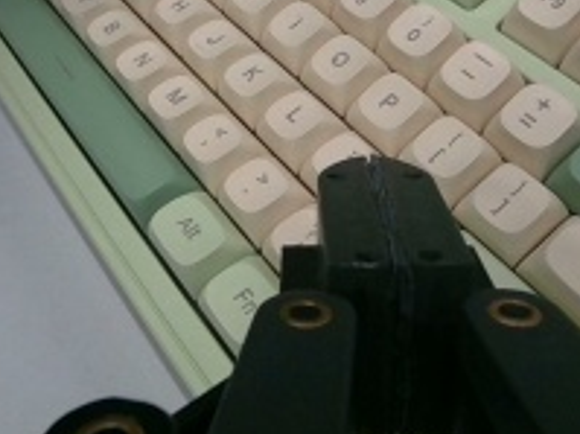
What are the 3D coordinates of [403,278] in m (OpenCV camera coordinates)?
(0.014, 0.007, 0.076)

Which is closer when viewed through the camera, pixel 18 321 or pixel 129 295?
pixel 129 295

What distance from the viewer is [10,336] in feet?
0.580

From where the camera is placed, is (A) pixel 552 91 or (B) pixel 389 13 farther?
(B) pixel 389 13

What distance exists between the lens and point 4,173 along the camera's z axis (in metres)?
0.206

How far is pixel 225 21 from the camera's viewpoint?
7.05 inches

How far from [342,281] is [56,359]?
11.9 centimetres

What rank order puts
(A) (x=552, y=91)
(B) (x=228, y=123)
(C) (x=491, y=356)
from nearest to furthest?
(C) (x=491, y=356), (A) (x=552, y=91), (B) (x=228, y=123)

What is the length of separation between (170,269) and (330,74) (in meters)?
0.063

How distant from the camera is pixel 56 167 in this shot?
0.574 ft

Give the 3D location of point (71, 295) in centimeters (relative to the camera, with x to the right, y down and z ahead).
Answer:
(-6.0, 2.1, 17.9)

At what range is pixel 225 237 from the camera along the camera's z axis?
146 mm

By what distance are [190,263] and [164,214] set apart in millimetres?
15

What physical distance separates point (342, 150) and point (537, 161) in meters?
0.044

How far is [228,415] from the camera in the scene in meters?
0.056

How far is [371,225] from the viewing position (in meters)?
0.087

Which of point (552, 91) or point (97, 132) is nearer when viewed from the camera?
point (552, 91)

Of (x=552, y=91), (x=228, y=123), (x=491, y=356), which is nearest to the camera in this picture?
(x=491, y=356)

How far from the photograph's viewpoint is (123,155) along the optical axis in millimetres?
164

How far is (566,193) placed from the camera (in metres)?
0.132

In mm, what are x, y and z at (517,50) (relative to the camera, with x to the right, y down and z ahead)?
(57, -42, 154)

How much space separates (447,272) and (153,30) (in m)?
0.145

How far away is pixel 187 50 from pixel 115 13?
3.1 cm
